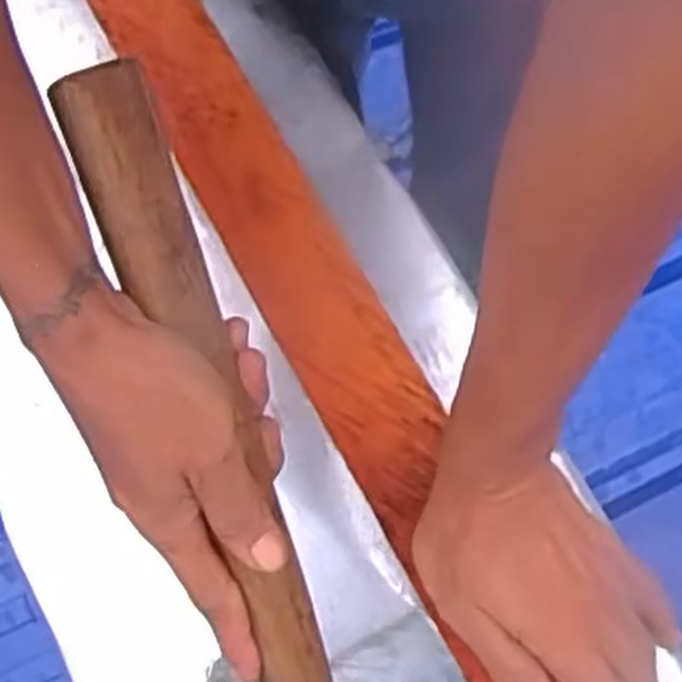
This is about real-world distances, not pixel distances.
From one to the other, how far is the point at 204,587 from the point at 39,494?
429 millimetres

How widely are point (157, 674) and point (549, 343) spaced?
1.665 feet

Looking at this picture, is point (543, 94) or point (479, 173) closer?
point (543, 94)

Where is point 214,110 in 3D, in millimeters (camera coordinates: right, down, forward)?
(-67, -120, 530)

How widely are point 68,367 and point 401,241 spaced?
0.253 metres

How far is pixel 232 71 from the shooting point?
0.538 metres

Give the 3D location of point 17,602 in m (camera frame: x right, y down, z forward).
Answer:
(-0.269, 0.217, 0.788)

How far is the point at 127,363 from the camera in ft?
1.185

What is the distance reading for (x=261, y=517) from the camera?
400 mm

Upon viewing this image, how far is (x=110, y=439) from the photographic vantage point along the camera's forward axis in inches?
14.43

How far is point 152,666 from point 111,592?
0.224 feet

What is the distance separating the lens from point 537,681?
41.1 cm

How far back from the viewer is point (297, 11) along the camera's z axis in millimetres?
616

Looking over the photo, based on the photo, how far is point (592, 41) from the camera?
283 millimetres

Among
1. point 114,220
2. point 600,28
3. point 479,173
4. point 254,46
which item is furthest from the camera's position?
point 479,173

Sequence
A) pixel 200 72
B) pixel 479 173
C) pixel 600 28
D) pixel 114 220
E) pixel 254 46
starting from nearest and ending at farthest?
1. pixel 600 28
2. pixel 114 220
3. pixel 200 72
4. pixel 254 46
5. pixel 479 173

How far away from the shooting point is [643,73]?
10.77 inches

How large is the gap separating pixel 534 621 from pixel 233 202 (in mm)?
254

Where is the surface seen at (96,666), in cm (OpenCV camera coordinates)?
(-19.1, 25.4, 73.7)

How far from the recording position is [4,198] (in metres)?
0.344

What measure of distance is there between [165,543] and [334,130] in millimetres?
289

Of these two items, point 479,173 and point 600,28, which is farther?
point 479,173

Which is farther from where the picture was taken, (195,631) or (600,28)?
(195,631)
